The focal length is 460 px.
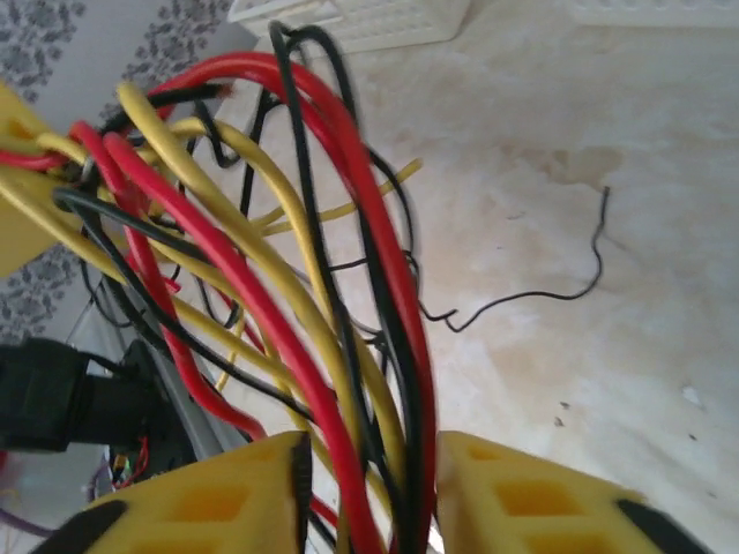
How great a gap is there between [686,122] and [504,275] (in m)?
0.116

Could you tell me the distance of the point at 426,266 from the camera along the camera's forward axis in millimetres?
296

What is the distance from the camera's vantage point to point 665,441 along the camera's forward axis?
0.186 meters

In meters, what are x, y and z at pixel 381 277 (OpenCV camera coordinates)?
(0.002, -0.001, 0.072)

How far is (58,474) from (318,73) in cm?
56.5

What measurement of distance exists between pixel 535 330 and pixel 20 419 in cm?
37.7

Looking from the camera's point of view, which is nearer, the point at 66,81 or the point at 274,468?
the point at 274,468

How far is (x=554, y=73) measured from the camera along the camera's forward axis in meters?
0.283

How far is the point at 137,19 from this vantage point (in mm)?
572

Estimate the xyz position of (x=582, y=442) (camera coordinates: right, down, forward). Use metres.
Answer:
(0.097, 0.073, 0.206)

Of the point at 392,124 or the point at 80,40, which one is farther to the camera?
the point at 80,40

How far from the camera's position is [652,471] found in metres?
0.186

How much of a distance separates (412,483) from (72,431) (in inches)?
15.78

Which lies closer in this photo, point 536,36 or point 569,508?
point 569,508

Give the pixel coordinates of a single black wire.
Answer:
[543,293]

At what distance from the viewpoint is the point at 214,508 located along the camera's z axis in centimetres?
7.2

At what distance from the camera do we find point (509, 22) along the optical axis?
0.322m

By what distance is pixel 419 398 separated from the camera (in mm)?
76
